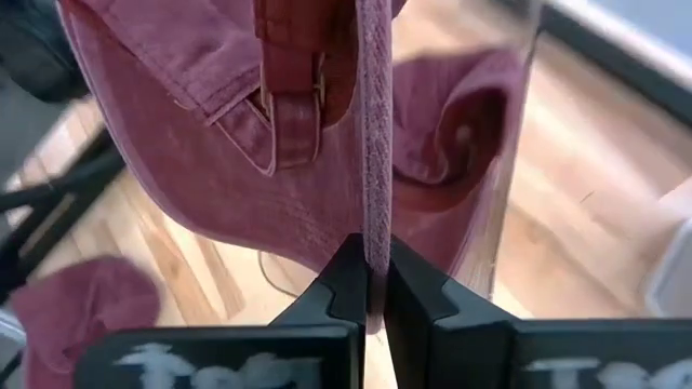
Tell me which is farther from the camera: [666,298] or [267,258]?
[267,258]

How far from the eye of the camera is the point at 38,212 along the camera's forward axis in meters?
0.542

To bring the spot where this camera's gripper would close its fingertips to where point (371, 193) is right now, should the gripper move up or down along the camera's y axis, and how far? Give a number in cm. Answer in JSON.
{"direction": "up", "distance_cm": 1.9}

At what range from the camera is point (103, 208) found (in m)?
0.513

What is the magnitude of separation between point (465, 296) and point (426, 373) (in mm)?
16

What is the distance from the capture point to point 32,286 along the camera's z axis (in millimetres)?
436

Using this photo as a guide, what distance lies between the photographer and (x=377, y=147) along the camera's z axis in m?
0.081

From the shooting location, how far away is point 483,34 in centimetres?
34.3

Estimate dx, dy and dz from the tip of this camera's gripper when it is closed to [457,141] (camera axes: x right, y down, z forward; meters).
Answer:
(0.083, -0.063, 0.183)

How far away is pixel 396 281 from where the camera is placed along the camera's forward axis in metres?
0.079

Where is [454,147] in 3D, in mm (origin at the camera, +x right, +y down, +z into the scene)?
(93, -40, 298)

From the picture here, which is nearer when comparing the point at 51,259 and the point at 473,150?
the point at 473,150

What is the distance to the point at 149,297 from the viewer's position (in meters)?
0.435

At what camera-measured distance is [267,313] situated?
0.383 meters

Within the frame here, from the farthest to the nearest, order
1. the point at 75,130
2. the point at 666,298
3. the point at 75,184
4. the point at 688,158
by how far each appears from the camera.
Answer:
the point at 75,130 → the point at 75,184 → the point at 688,158 → the point at 666,298

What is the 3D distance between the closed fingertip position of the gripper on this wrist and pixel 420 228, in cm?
20.5

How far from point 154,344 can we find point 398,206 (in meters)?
0.294

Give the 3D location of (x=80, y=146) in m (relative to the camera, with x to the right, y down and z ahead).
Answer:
(-0.424, -0.077, 0.559)

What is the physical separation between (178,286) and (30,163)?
412 mm

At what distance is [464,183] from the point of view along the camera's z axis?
0.978 feet

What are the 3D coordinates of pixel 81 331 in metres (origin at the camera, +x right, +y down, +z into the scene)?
(-0.337, 0.175, 0.446)

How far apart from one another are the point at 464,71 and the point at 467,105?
61 millimetres

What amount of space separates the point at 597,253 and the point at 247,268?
340mm

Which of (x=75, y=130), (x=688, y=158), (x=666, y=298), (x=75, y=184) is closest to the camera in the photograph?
(x=666, y=298)

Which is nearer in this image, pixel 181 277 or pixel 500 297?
pixel 500 297

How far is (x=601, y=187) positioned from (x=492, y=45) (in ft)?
0.532

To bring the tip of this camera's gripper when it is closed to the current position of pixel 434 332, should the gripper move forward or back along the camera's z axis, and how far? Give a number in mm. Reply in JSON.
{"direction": "back", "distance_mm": 51}
